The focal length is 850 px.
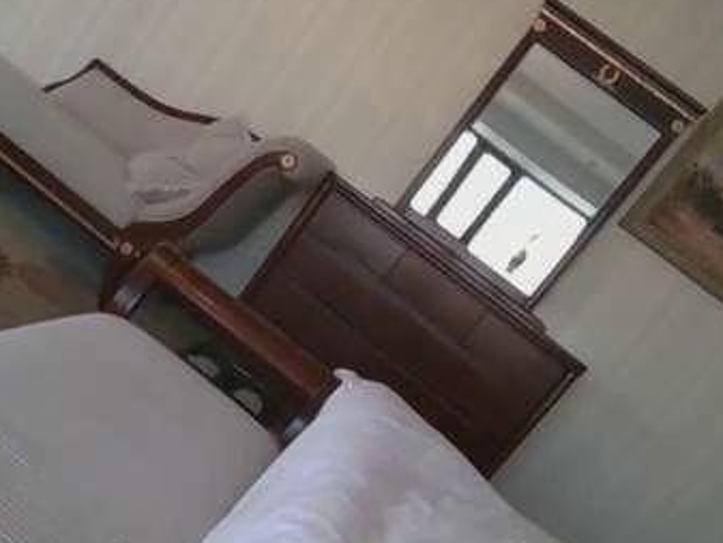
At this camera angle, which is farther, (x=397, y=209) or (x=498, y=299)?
(x=397, y=209)

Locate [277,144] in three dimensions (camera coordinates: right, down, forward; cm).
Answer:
(-28.3, -41.6, 288.4)

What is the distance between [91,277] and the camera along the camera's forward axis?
3.091m

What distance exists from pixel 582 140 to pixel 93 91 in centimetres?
199.3

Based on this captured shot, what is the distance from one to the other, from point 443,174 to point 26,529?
286.6 centimetres

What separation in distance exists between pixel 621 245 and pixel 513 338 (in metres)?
0.719

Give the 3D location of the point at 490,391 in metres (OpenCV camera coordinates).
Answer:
(0.461, 0.438, 3.088)

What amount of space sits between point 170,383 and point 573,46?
2.497 metres

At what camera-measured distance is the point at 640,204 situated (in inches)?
136.89

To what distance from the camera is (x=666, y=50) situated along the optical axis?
3469 mm

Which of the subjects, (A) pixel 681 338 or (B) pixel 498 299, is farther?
(A) pixel 681 338

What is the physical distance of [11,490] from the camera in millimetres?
841

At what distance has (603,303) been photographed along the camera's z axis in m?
3.506

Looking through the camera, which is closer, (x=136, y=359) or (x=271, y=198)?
(x=136, y=359)

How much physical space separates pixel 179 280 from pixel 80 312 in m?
1.215

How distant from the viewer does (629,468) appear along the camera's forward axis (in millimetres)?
3499

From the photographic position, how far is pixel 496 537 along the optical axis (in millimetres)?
1241

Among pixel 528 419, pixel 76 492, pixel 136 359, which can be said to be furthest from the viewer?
pixel 528 419

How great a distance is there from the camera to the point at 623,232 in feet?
11.458

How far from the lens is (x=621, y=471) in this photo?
11.497 feet

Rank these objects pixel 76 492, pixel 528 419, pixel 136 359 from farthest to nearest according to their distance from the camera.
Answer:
pixel 528 419 → pixel 136 359 → pixel 76 492

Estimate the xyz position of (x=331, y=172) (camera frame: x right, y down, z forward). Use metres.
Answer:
(-0.113, -0.349, 3.128)

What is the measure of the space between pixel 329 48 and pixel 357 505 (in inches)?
112.02
